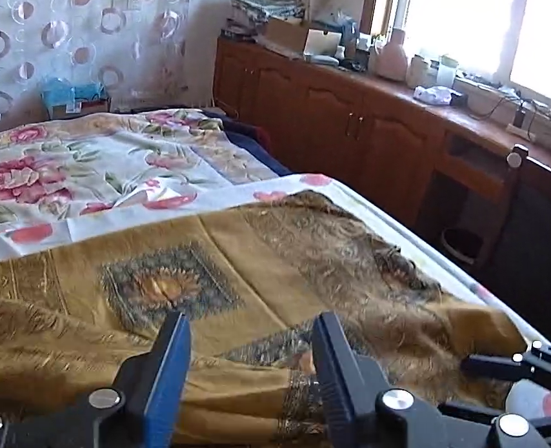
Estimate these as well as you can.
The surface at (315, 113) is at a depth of 6 feet.
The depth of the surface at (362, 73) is 5 feet.
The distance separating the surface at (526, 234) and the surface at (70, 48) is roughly 7 feet.
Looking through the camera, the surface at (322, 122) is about 5 feet away.
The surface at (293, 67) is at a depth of 6 feet.
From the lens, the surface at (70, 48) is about 5 feet away.
